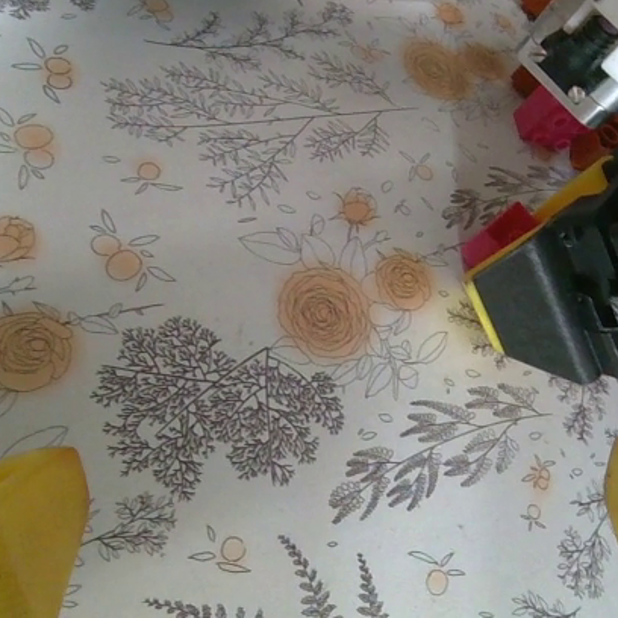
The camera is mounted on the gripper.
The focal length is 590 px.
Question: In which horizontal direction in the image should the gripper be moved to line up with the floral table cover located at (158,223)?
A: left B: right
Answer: A: left

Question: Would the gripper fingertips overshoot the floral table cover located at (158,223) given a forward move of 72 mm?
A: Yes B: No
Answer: B: No

